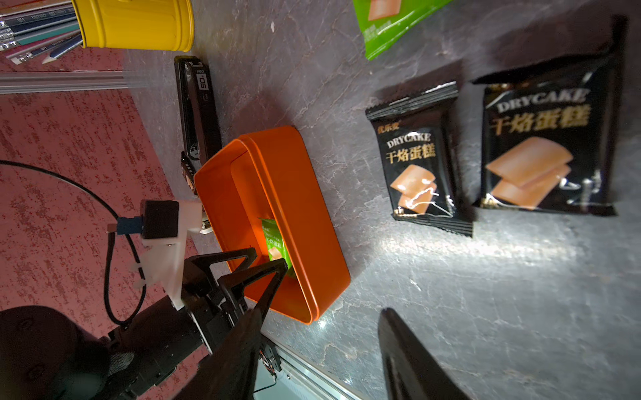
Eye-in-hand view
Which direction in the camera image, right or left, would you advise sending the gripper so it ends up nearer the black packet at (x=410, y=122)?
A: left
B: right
B
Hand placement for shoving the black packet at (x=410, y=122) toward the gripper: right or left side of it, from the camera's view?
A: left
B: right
B
